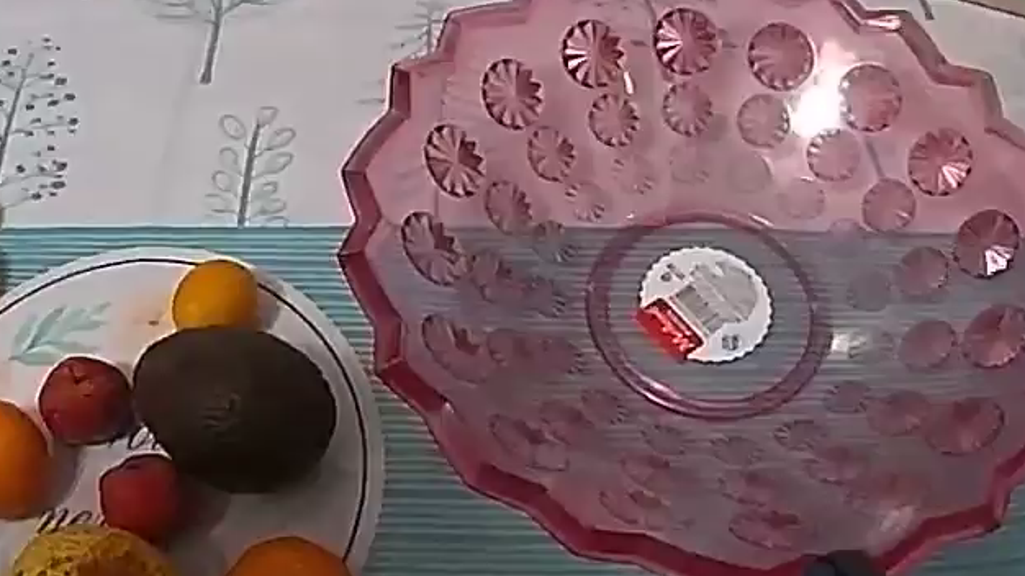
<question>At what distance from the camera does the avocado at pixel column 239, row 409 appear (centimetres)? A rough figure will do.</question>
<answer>Approximately 32 cm</answer>
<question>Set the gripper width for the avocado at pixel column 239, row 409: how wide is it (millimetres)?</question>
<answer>Approximately 69 mm</answer>
